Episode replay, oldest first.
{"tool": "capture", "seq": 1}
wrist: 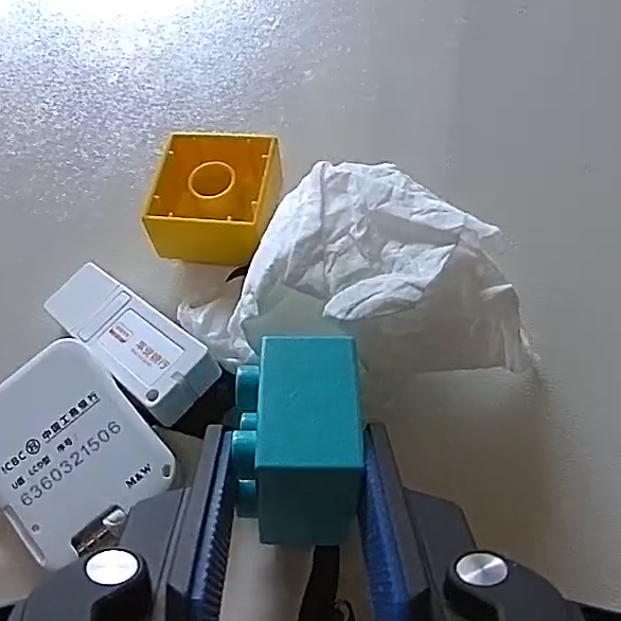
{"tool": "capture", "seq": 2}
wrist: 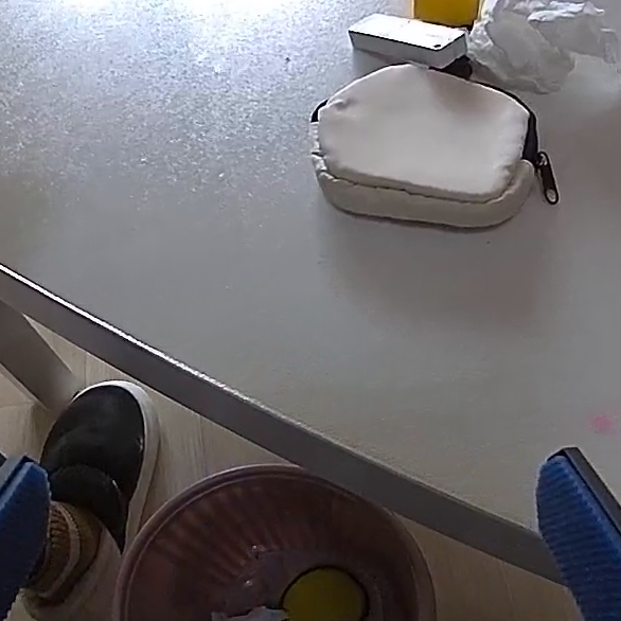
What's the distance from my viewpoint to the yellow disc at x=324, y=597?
21.4 inches
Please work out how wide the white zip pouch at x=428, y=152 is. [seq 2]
3.5 inches
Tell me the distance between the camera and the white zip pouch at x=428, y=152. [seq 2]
9.0 inches
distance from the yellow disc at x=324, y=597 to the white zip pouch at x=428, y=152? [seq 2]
17.9 inches
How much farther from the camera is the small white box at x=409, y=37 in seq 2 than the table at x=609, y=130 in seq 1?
2.5 inches
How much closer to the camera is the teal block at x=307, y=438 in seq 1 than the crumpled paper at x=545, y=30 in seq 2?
5.1 inches
